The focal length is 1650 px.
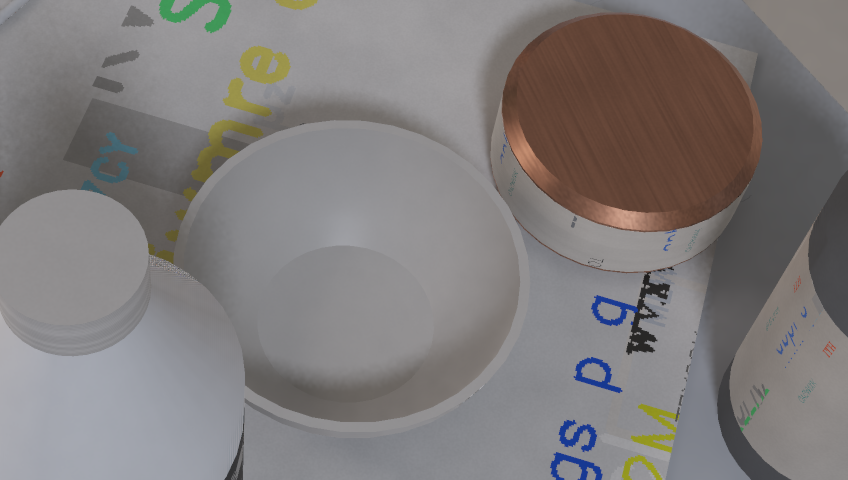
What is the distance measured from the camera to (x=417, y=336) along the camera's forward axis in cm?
51.3

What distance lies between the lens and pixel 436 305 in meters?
0.517

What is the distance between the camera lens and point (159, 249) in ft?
1.717

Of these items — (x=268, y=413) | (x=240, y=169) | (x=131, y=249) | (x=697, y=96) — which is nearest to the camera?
(x=131, y=249)

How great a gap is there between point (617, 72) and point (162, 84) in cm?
15.2

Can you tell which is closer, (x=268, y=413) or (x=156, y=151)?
(x=268, y=413)

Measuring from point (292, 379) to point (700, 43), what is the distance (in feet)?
0.573

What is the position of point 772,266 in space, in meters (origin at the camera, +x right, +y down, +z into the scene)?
(0.115, 0.009, 0.546)

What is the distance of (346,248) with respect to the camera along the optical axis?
1.725ft

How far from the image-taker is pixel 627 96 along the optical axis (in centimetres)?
52.9

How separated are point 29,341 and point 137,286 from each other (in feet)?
0.080

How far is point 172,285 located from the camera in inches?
13.93

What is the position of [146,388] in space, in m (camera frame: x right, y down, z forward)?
(-0.057, 0.030, 0.336)

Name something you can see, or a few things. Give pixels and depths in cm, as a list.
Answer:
- bowl [358,275]: 52.1 cm

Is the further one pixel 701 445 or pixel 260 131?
pixel 260 131

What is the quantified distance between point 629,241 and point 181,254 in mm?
139

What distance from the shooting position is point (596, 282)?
534 mm

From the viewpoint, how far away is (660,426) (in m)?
0.510
